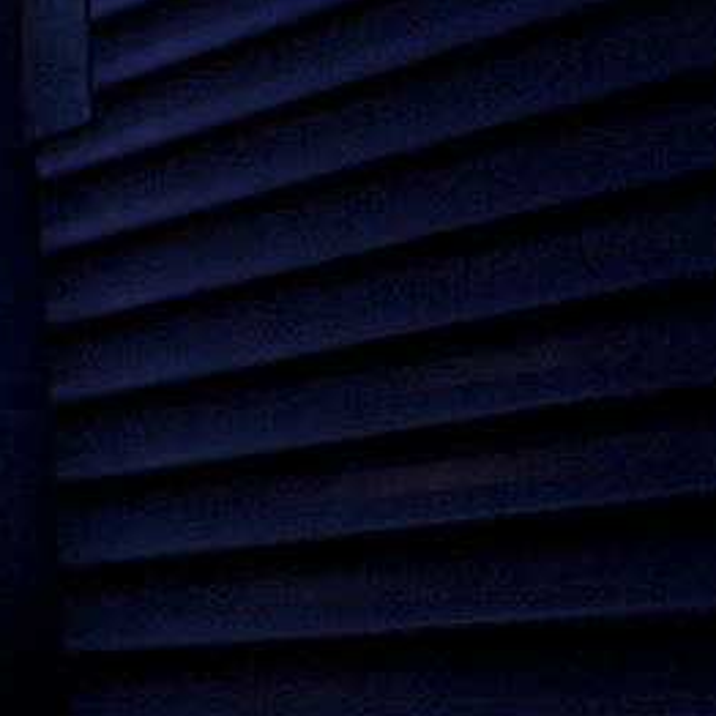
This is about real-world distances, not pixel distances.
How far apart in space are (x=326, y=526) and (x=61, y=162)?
0.80 m

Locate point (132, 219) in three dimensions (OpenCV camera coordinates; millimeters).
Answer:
(-388, -232, 1443)

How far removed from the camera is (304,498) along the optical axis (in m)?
1.27

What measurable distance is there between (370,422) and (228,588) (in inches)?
12.9

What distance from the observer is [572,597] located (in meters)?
1.15

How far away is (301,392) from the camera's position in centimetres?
130

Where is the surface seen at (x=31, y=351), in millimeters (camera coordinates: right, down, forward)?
(-552, -12, 1401)

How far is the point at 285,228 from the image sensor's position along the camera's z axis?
136 centimetres

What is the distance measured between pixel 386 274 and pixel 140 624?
652 millimetres

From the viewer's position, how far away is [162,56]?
1.48 metres

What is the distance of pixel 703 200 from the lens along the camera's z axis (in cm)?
120

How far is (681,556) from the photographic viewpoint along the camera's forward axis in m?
1.13

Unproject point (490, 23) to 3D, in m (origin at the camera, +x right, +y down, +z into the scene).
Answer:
(0.18, -0.48, 1.32)

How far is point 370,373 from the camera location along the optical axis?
1.28 metres

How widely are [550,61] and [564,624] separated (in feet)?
2.50

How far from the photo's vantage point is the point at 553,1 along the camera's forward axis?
1302 mm

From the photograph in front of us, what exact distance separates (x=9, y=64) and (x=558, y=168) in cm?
96
